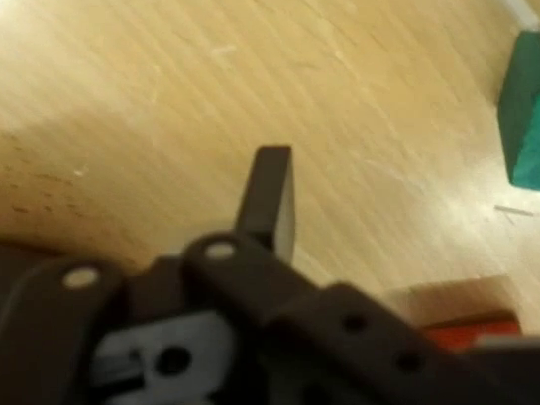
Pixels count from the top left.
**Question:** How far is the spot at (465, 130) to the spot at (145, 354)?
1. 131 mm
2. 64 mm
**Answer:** 1

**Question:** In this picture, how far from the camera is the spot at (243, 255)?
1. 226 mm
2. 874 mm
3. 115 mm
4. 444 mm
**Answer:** 3

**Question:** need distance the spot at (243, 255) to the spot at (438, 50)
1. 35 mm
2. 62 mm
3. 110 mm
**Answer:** 3

